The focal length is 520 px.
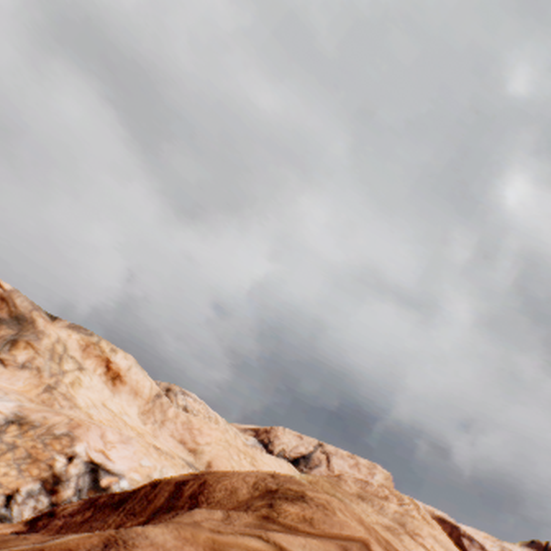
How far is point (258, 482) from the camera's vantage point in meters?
10.4

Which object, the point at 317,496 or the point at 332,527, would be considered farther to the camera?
the point at 317,496

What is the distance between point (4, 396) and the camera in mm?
26651

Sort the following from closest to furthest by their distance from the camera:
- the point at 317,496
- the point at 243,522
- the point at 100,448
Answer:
the point at 243,522 < the point at 317,496 < the point at 100,448

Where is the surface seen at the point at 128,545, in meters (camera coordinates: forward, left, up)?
(5.73, 1.69, -3.12)

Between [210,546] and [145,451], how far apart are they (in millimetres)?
22229

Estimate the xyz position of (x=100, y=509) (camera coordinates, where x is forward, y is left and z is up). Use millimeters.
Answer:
(10986, 3851, -5183)

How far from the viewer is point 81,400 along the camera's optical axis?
32.0 m

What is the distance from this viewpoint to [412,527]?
13.7 m

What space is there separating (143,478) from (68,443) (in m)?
3.99

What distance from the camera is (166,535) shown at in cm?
624

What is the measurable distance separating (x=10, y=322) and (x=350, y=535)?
33121 millimetres

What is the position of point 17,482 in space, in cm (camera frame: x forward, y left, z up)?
(2084, 1084, -877)

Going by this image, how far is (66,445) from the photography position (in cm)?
2309

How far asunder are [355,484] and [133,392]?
88.7ft

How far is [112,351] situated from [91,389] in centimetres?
404

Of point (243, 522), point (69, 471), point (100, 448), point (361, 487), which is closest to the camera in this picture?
point (243, 522)

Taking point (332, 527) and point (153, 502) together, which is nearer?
point (332, 527)

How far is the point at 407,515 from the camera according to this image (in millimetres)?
14285

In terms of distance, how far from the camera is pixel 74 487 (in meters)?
22.2

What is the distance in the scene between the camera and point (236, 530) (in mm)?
6920

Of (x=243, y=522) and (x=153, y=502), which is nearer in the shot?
(x=243, y=522)

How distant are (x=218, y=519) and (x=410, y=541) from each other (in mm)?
7024
